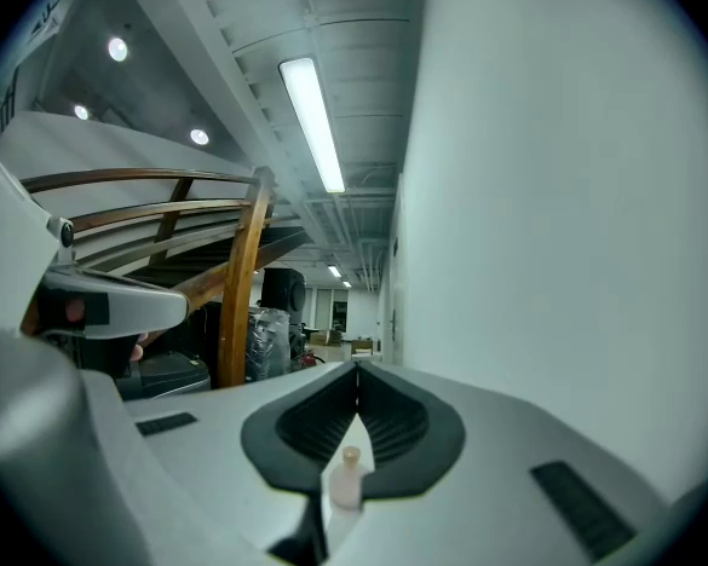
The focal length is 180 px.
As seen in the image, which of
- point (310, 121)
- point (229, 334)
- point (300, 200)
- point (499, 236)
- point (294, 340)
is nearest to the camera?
point (499, 236)

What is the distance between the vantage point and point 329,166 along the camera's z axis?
124.9 centimetres

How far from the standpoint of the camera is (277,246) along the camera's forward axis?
1.86 m

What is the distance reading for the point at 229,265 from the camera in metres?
1.18

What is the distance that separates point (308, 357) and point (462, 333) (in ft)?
7.46

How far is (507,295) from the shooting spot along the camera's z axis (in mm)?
223

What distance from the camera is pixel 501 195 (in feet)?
0.73

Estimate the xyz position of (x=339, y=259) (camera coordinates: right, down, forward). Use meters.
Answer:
(-0.274, -0.443, 3.434)

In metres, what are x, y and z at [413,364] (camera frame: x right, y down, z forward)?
(0.275, 0.383, 0.802)

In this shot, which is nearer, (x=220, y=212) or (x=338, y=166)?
(x=338, y=166)

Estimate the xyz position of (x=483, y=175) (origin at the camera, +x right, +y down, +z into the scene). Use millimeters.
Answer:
(234, -192, 262)

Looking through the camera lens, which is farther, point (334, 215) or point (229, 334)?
point (334, 215)

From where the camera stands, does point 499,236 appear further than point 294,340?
No

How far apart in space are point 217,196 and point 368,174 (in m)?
2.26

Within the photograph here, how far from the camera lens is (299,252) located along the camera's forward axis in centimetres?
327.7

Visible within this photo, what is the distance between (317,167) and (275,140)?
48.9 centimetres

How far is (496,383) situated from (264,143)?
1774 millimetres

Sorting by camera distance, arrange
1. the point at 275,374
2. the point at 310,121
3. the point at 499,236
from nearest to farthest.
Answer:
the point at 499,236 < the point at 310,121 < the point at 275,374

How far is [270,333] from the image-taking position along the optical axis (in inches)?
62.00

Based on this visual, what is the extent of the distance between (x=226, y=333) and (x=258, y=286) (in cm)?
340.3

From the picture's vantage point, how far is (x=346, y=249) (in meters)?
3.10

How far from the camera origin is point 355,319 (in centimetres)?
428.6

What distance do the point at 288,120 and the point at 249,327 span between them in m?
1.72
